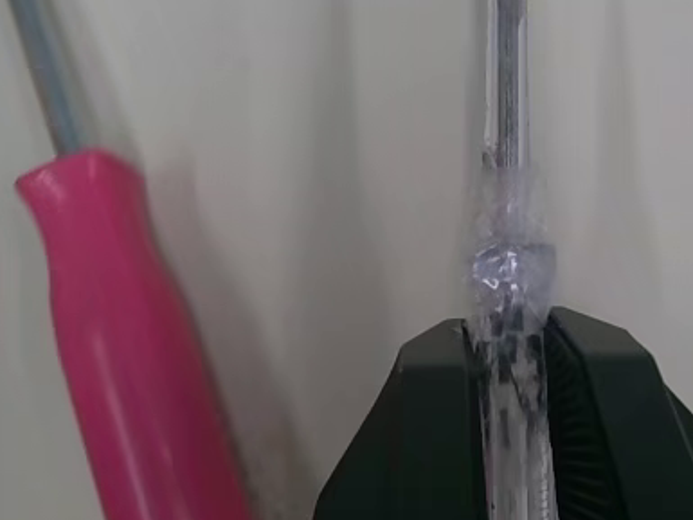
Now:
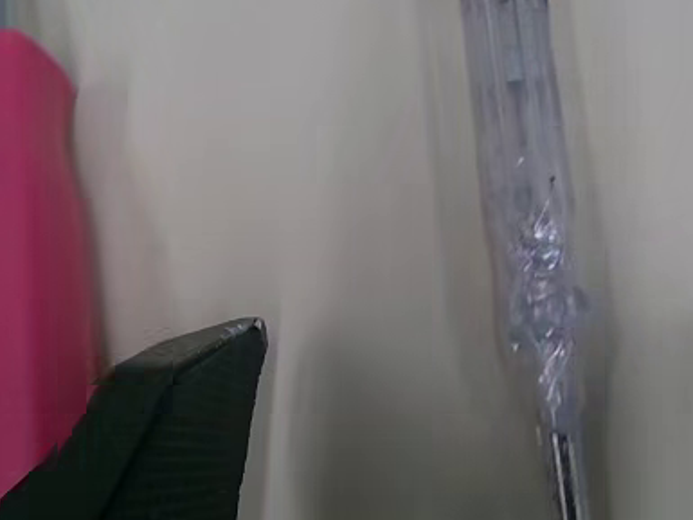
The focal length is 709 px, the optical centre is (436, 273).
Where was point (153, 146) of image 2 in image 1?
[229, 229]
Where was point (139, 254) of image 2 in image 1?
[237, 331]
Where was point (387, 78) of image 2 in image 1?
[431, 140]
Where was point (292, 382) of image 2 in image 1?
hidden
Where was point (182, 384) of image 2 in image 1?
on the gripper
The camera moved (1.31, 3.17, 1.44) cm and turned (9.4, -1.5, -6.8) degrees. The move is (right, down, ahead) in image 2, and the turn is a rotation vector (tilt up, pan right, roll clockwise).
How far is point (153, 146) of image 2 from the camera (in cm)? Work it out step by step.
Match in image 1: (229, 229)
Lens distortion: small
Corrected for the turn = (229, 229) rotated by (-9.4, 1.5, 6.8) degrees = (249, 322)
Shift in y = 322 − 146 = 176 px
Pixels from centre = 322 − 273 = 49 px
Depth = (focal length × move down − pixels from centre × move ahead) / shift = (709 × 3.17 − 49 × 1.44) / 176 = (2247.53 − 70.56) / 176 = 2176.97 / 176 = 12.4 cm
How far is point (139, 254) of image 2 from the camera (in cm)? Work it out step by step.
Match in image 1: (237, 331)
Lens distortion: small
Corrected for the turn = (237, 331) rotated by (-9.4, 1.5, 6.8) degrees = (240, 426)
Shift in y = 426 − 254 = 172 px
Pixels from centre = 426 − 273 = 153 px
Depth = (focal length × move down − pixels from centre × move ahead) / shift = (709 × 3.17 − 153 × 1.44) / 172 = (2247.53 − 220.32) / 172 = 2027.21 / 172 = 11.8 cm
